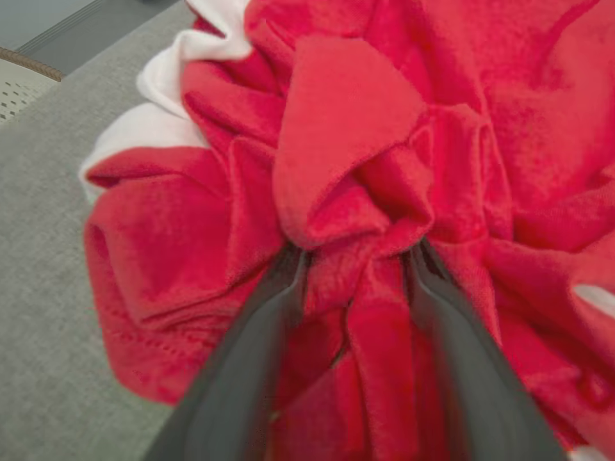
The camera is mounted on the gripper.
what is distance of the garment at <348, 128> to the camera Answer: 3.1 inches.
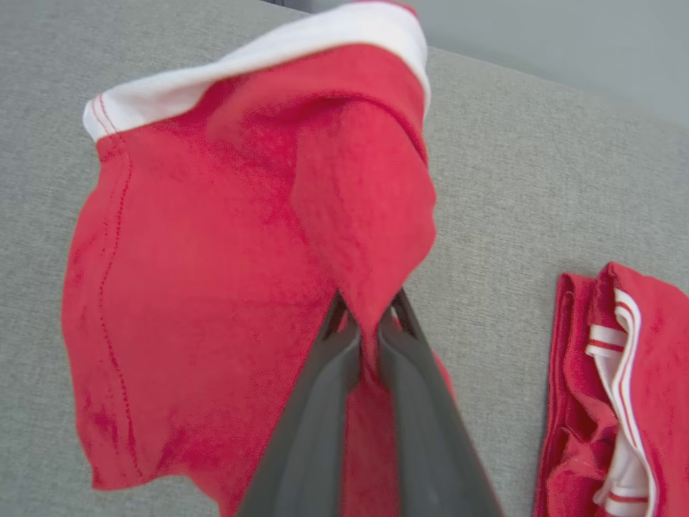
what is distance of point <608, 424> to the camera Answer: 7.1 inches.
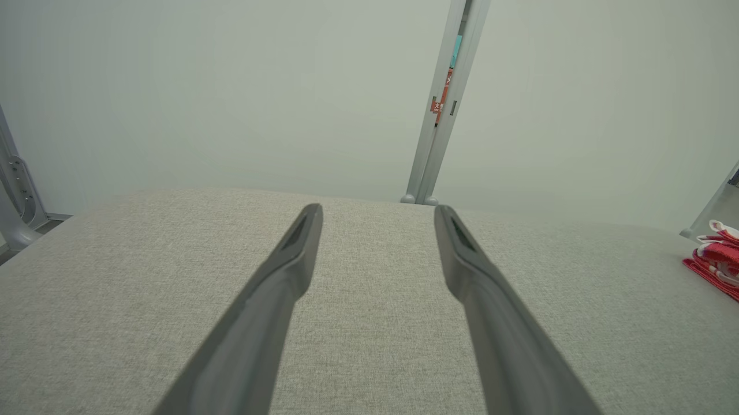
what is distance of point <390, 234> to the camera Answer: 14.0 inches.
